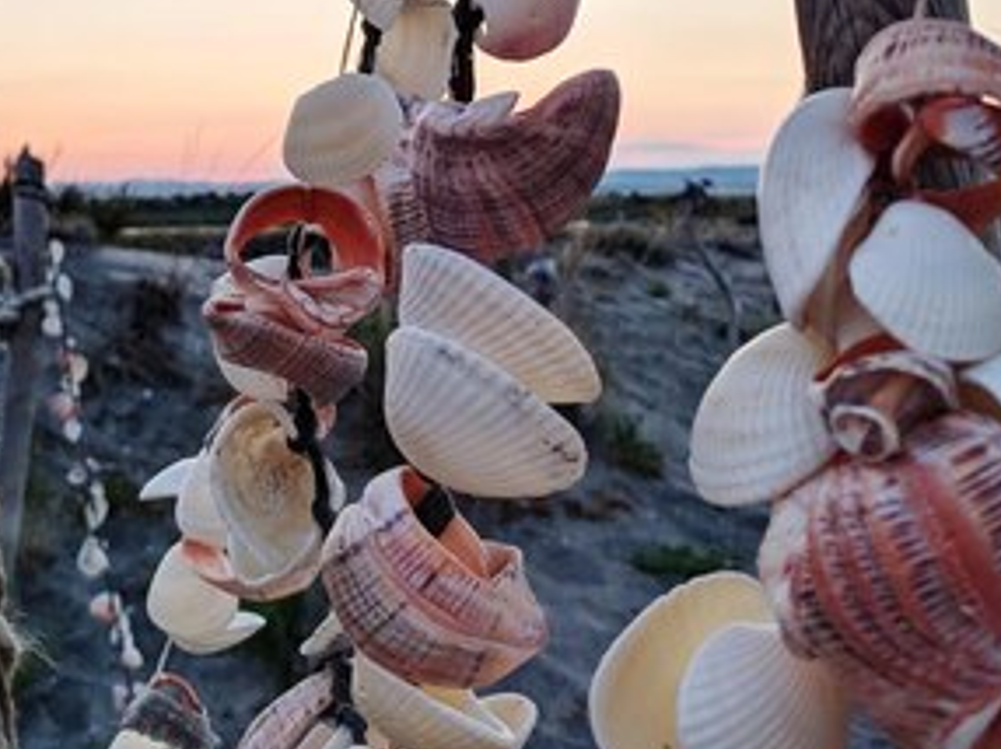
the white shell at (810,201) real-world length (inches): 1.6
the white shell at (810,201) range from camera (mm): 408
